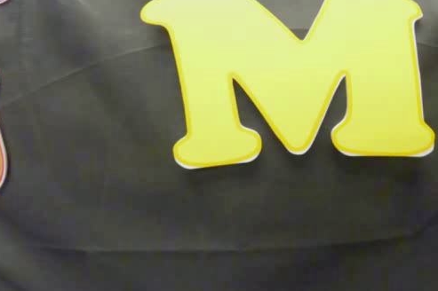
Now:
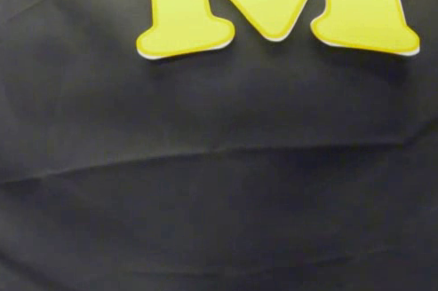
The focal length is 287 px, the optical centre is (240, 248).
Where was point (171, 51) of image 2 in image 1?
[205, 163]
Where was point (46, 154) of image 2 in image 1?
[91, 233]
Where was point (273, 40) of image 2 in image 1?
[296, 153]
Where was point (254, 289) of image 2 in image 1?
out of view
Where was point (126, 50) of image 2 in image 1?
[162, 149]
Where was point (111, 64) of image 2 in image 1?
[149, 161]
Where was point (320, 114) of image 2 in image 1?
[337, 216]
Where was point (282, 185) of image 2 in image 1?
[301, 274]
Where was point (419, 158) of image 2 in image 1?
[427, 245]
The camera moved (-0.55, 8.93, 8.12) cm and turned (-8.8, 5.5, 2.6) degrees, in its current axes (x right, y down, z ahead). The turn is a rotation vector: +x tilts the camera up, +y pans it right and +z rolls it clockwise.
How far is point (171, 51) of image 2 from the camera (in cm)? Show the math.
In image 1: (205, 163)
Lens distortion: too large to triangulate
Depth ≈ 28.2 cm
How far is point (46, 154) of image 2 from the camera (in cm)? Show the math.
In image 1: (91, 233)
Lens distortion: too large to triangulate
Depth ≈ 37.7 cm
